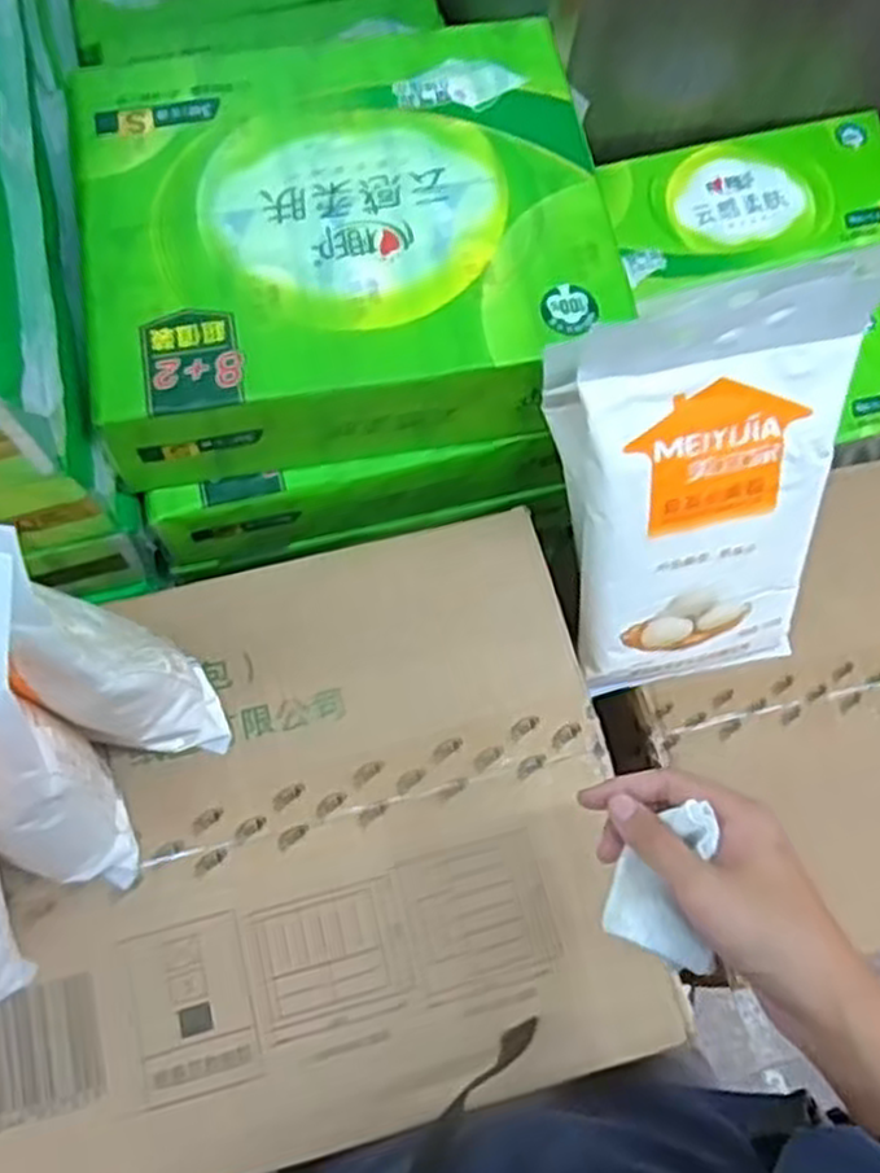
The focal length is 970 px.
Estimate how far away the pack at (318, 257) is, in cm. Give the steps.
Opposite edges: (83, 285), (608, 219)
Physical span ≈ 34.4 cm
Apparent span = √((608 − 83)² + (285 − 219)²) = 529 px
Distance = focal length × physical span ÷ apparent span = 970 × 34.4 ÷ 529 = 63.1 cm
